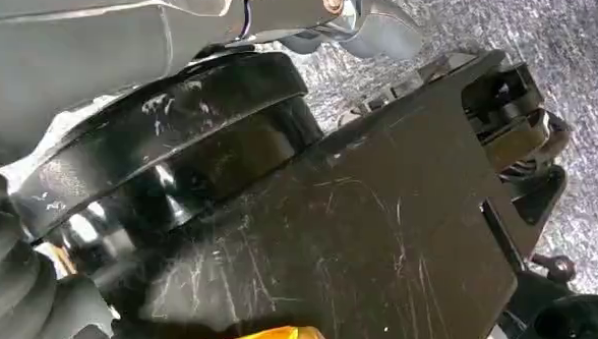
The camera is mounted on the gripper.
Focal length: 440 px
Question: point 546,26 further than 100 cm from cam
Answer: no

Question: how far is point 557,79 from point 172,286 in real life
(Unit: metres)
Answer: ~0.560 m

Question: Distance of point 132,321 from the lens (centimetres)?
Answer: ~11.4 cm

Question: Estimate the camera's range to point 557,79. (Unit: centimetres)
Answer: ~52.6 cm

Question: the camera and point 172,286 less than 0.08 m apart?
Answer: no

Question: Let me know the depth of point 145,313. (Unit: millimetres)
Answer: ~113 mm

